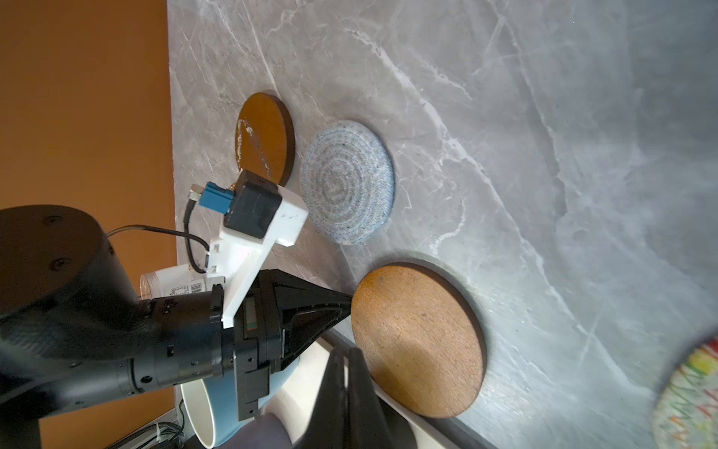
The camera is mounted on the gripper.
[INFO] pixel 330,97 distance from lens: 9.1 inches
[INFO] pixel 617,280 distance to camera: 4.9 inches
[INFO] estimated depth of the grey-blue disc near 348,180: 8.7 inches
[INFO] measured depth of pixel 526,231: 5.8 inches
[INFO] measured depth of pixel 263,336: 6.2 inches
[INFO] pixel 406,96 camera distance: 7.3 inches
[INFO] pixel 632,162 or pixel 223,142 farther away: pixel 223,142
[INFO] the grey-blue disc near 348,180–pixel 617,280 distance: 6.9 inches
